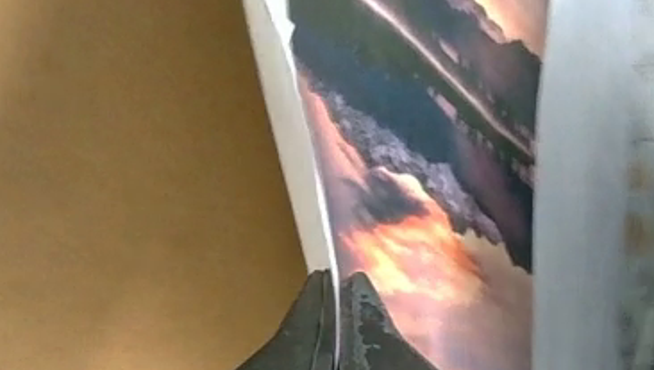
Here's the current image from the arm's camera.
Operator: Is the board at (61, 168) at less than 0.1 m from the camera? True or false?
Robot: false
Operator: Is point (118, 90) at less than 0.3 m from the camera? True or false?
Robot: true
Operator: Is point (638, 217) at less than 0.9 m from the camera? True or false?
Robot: true
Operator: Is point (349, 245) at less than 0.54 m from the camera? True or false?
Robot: true
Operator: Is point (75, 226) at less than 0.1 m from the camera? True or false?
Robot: false
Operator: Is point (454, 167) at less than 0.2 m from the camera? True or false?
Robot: false
